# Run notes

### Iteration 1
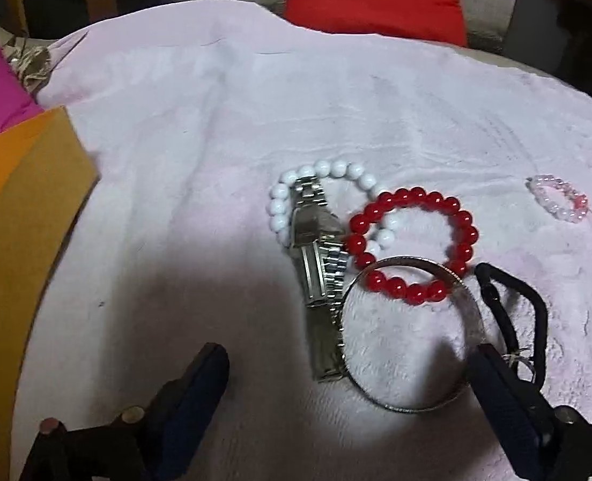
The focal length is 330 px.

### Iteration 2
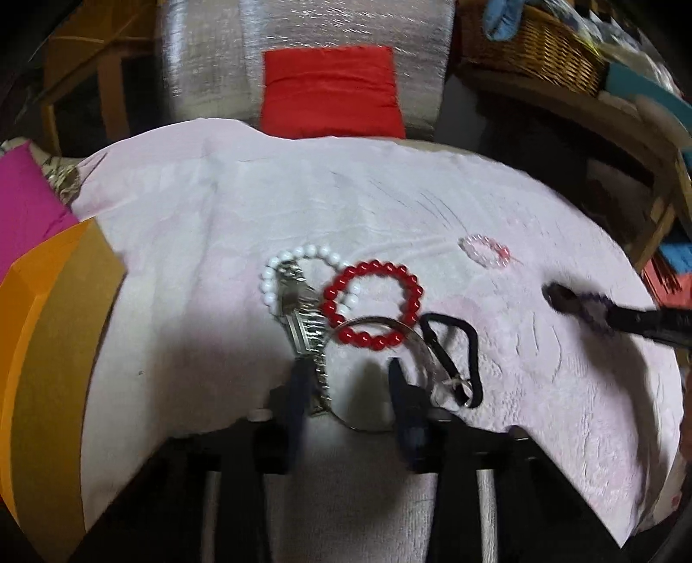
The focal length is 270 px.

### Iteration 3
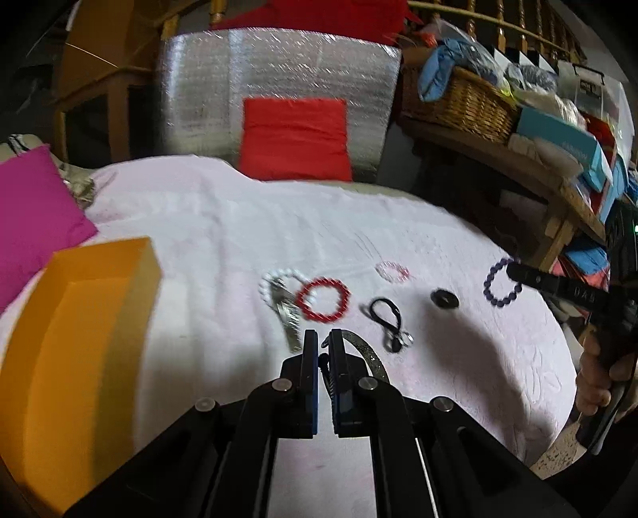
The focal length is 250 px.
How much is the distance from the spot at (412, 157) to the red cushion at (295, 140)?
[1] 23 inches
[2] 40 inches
1
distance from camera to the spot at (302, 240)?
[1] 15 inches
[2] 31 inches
1
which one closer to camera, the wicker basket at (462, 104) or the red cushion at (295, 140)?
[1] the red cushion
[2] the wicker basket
2
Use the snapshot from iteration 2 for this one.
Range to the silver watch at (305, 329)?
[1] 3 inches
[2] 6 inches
2
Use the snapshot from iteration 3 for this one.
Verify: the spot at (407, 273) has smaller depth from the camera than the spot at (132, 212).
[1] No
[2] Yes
2
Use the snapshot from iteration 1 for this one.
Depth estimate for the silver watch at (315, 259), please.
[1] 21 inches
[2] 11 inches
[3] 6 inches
3
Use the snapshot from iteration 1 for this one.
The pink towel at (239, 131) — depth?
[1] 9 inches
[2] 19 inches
1
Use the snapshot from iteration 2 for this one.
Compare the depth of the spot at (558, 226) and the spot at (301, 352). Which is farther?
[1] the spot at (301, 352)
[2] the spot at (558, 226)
2
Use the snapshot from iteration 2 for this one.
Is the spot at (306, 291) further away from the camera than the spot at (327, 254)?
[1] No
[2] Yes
1
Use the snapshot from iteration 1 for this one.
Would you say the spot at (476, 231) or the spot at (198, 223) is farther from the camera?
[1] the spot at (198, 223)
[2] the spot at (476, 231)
1
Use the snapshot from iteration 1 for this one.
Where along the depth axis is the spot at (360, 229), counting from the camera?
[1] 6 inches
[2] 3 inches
1
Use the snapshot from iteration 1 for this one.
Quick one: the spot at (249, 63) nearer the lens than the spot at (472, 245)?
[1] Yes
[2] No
2
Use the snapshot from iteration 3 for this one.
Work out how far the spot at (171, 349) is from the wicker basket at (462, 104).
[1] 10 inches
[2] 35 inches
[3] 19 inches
2
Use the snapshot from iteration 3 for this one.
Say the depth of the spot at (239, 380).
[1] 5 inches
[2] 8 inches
2
